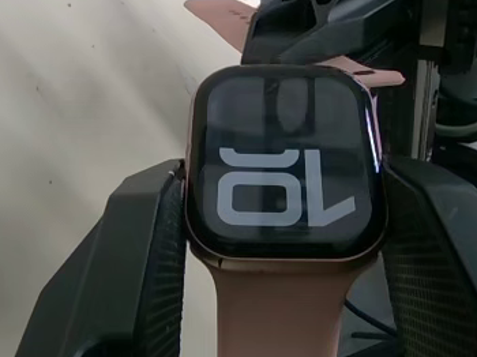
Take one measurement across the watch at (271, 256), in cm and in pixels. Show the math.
Real size: about 2.8 cm
Edges: (198, 256), (375, 256)
Apparent size = 375 - 198 = 177 px
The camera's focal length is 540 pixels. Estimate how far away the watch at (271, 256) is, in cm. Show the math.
Depth = focal length * real size / apparent size = 540 * 2.8 / 177 = 8.5 cm
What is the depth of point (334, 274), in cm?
8.8
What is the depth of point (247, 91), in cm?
10.2
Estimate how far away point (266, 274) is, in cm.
8.9
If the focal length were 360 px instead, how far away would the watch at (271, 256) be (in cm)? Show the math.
Depth = focal length * real size / apparent size = 360 * 2.8 / 177 = 5.7 cm
